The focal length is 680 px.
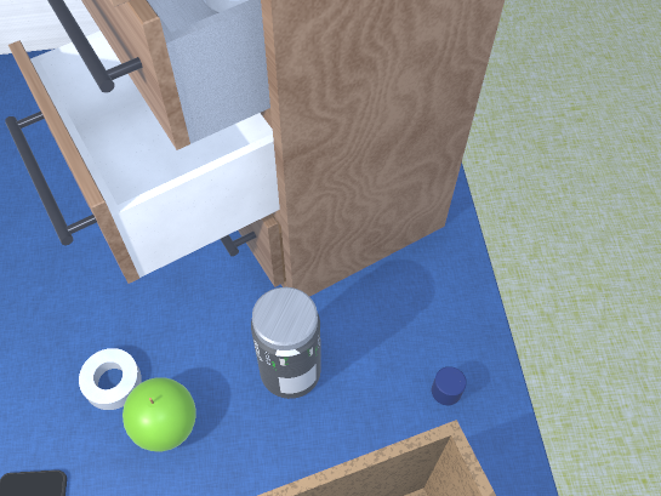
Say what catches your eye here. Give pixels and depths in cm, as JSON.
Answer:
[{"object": "cylinder", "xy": [449, 386], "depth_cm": 70.1}, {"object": "jar", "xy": [286, 342], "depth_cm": 61.0}]

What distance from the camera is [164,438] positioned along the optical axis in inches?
25.42

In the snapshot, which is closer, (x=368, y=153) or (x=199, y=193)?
(x=199, y=193)

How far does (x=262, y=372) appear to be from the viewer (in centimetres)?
69.1

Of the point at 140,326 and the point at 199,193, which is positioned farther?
the point at 140,326

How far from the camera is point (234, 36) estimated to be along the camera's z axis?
0.475 metres

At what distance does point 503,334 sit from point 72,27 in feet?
1.749

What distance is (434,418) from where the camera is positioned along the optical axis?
2.344ft

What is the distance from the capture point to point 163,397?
65.2 cm

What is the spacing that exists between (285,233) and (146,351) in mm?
222

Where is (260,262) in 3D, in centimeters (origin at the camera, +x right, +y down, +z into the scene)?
(-8.1, 1.7, 78.7)

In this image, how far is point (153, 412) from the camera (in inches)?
25.32

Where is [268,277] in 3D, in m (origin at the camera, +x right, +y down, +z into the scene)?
(-0.071, 0.034, 0.781)

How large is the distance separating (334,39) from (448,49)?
12.7 centimetres

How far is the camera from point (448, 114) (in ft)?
2.156

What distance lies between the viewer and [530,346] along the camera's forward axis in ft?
5.097

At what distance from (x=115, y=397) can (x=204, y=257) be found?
0.200 metres
